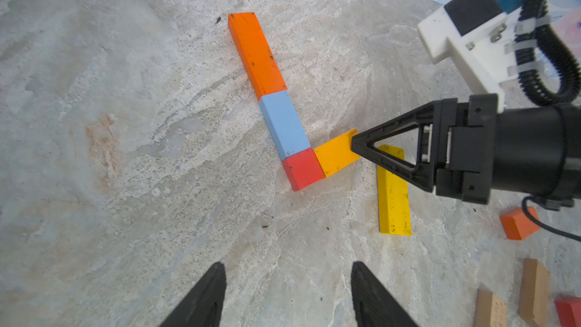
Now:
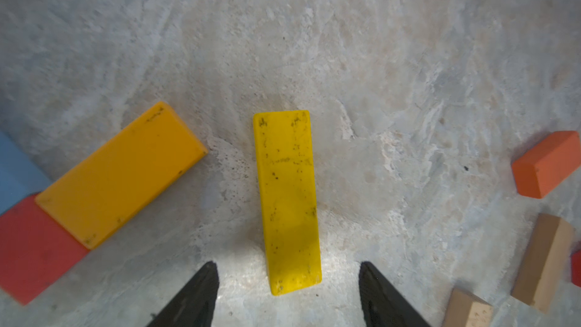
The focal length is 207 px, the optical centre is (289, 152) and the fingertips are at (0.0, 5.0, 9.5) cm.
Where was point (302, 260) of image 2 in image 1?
[403, 218]
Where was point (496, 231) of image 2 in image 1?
[499, 259]
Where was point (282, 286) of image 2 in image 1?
[394, 229]
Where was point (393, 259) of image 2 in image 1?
[441, 250]
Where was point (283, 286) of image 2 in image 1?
[395, 229]
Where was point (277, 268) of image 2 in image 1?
[392, 218]
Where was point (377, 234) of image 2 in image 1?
[431, 230]
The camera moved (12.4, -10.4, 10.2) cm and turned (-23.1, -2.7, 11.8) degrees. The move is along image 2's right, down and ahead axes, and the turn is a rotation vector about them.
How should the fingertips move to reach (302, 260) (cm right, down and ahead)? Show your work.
Same point in image 1: (403, 218)
Lens distortion: small
Corrected for the turn = (403, 218) rotated by (23.1, 2.7, -11.8) degrees = (416, 108)
Parallax in y = 108 − 260 = -152 px
Pixels from centre = 108 − 152 = -44 px
Depth = (focal length × move down − pixels from centre × move ahead) ÷ parallax = (207 × (-10.4) − (-44) × 10.2) ÷ (-152) = (-2152.8 − (-448.8)) ÷ (-152) = -1704 ÷ (-152) = 11.2 cm
Right of the camera ≈ 0.7 cm
Down from the camera ≈ 5.5 cm
From the fingertips = (right, down, depth) − fingertips = (0.7, 5.5, 11.2) − (0.0, 5.0, 9.5) = (0.7, 0.5, 1.7) cm
Would the fingertips close on that exact spot? maybe
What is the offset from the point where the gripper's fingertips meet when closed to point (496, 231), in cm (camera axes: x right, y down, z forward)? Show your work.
Same point in image 1: (499, 259)
Lens distortion: small
Corrected for the turn = (499, 259) rotated by (23.1, 2.7, -11.8) degrees = (511, 128)
Parallax in y = 128 − 231 = -103 px
Pixels from centre = 128 − 152 = -24 px
Depth = (focal length × move down − pixels from centre × move ahead) ÷ parallax = (207 × (-10.4) − (-24) × 10.2) ÷ (-103) = (-2152.8 − (-244.8)) ÷ (-103) = -1908 ÷ (-103) = 18.5 cm
Right of the camera ≈ 18.6 cm
Down from the camera ≈ 6.6 cm
From the fingertips = (right, down, depth) − fingertips = (18.6, 6.6, 18.5) − (0.0, 5.0, 9.5) = (18.6, 1.6, 9.0) cm
Would the fingertips close on that exact spot? no
